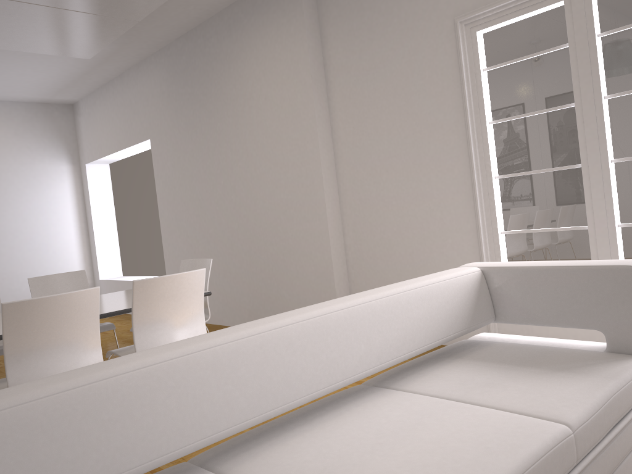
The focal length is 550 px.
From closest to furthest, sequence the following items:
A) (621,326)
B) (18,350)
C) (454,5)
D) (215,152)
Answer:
(621,326), (18,350), (454,5), (215,152)

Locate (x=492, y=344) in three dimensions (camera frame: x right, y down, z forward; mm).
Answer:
(777, 523, 2404)

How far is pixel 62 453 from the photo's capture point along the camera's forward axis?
120cm

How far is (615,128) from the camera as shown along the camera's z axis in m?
3.44

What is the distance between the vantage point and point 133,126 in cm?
768

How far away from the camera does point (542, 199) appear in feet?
12.5

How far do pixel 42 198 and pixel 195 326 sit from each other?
6.61m

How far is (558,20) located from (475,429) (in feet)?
10.1

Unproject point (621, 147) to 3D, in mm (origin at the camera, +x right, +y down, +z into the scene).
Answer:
(1911, -487, 3426)

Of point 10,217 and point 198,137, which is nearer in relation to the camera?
point 198,137

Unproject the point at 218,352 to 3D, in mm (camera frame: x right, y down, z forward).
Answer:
(-269, 350, 1515)

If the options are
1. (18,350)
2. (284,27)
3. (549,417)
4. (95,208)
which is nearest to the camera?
(549,417)

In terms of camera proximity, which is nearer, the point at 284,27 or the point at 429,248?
the point at 429,248

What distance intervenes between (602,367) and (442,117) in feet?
8.86

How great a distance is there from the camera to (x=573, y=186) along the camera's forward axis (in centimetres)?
366

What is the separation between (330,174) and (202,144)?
206cm

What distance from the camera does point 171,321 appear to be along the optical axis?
3.26 m

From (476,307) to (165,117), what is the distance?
561cm

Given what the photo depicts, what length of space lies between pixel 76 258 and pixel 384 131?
21.3 feet

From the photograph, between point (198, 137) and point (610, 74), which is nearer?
point (610, 74)

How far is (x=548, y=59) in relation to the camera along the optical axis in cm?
370

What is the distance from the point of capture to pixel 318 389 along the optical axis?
1706 millimetres

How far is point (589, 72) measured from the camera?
11.4ft
